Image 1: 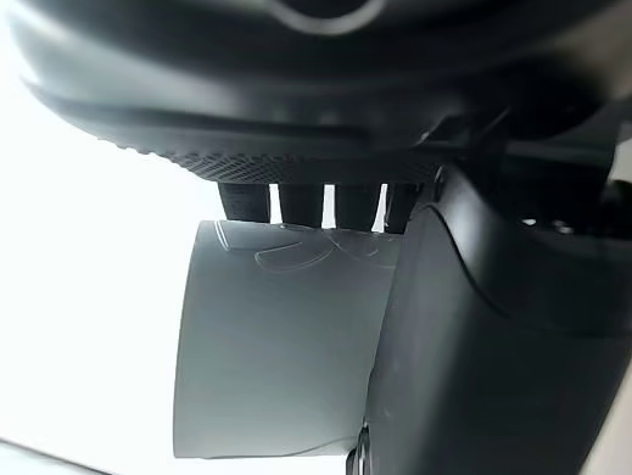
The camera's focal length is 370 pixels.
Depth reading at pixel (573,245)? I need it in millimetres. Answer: 55
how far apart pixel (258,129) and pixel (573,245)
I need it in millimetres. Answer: 53
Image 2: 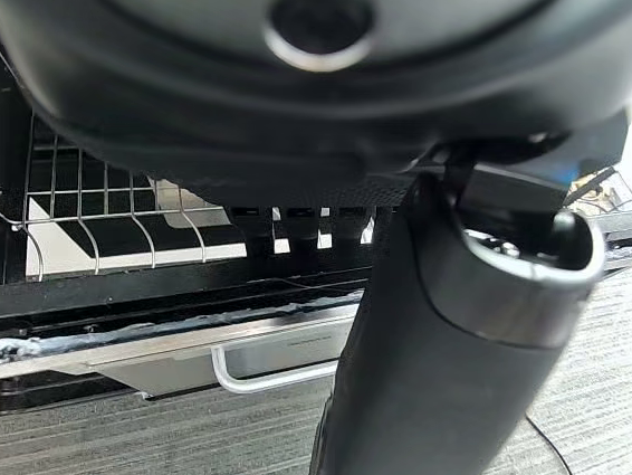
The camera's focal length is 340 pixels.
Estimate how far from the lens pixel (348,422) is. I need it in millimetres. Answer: 84
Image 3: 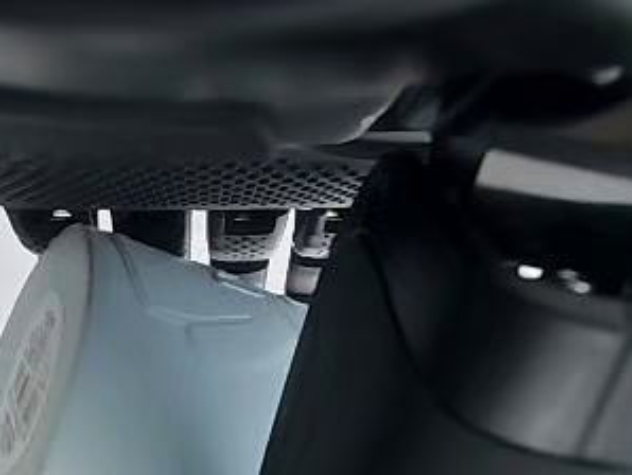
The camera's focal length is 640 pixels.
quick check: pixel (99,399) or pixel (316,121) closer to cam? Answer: pixel (316,121)
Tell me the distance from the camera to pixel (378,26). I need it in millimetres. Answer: 52
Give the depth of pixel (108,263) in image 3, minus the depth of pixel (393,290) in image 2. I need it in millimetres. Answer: 33
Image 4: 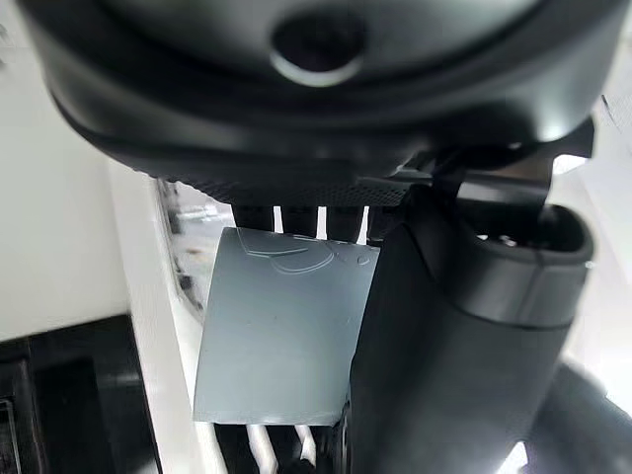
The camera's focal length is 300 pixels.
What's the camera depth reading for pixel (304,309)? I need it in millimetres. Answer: 103
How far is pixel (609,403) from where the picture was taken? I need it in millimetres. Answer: 74
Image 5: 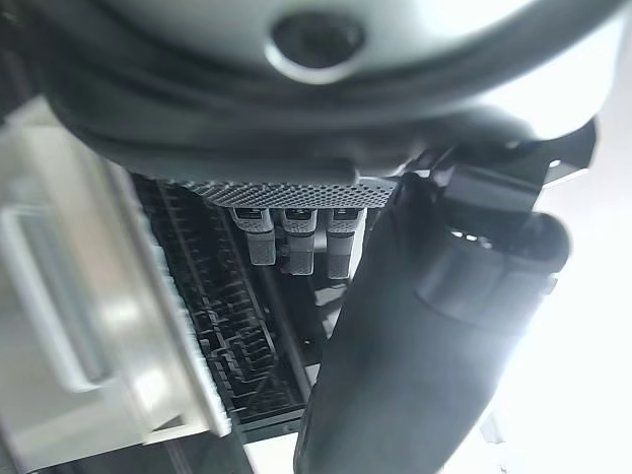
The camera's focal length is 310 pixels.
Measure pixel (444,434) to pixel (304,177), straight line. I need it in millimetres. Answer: 71
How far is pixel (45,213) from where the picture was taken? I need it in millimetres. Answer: 271
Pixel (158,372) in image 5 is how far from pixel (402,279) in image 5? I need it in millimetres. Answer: 292
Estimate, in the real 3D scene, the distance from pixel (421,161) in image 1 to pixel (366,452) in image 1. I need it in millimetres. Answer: 76
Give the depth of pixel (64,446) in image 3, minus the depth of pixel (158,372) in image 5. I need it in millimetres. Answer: -199
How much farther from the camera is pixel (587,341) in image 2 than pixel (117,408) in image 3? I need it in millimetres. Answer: 735
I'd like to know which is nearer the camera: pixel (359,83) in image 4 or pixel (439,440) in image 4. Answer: pixel (359,83) in image 4
